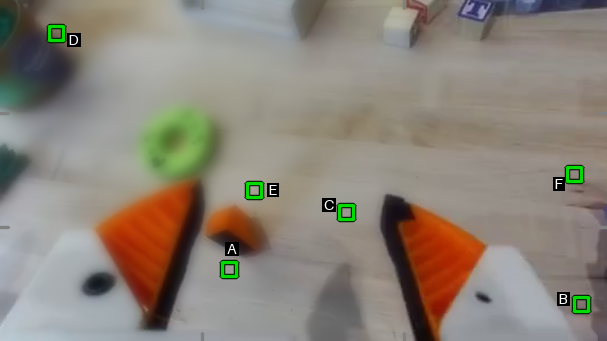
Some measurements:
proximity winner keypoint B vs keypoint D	Keypoint B.
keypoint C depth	41.7 cm.
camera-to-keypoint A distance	42.0 cm.
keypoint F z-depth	38.5 cm.
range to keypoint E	44.8 cm.
